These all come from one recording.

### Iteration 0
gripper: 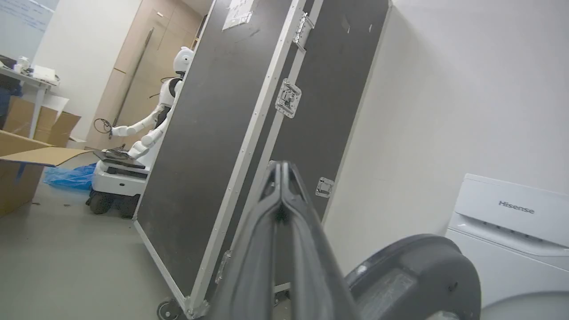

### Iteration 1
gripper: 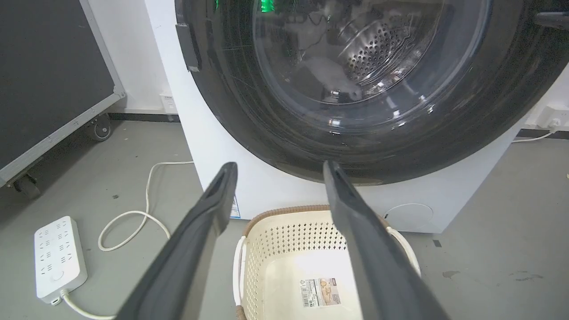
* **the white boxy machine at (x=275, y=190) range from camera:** 19.7 inches
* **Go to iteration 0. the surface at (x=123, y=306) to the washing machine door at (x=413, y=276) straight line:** 44.6 inches
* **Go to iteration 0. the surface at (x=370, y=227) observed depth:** 44.0 inches
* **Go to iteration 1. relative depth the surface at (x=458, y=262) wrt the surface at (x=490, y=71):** 9.6 inches
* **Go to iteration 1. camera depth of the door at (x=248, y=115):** 14.0 inches
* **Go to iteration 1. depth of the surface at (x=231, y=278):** 19.7 inches
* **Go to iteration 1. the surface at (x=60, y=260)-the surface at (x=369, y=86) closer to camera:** the surface at (x=369, y=86)
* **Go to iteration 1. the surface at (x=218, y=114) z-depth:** 14.1 inches
